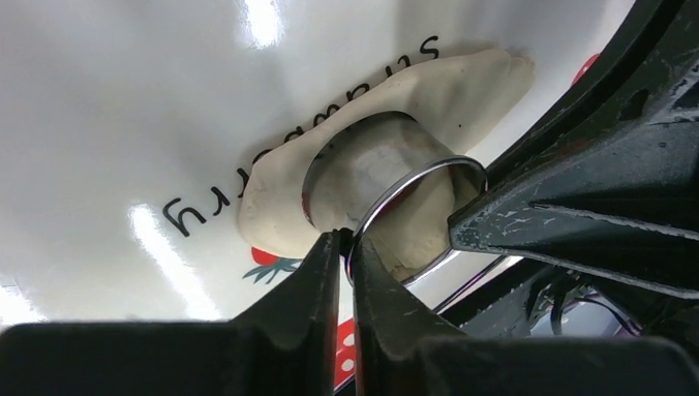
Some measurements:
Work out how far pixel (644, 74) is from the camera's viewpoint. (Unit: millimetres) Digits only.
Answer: 112
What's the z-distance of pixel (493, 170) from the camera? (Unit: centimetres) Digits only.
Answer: 16.3
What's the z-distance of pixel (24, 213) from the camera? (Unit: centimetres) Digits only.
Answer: 11.0
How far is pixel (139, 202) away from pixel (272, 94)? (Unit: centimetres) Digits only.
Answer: 4.9
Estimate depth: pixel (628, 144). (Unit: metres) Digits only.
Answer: 0.122
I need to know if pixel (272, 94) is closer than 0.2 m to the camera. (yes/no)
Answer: yes
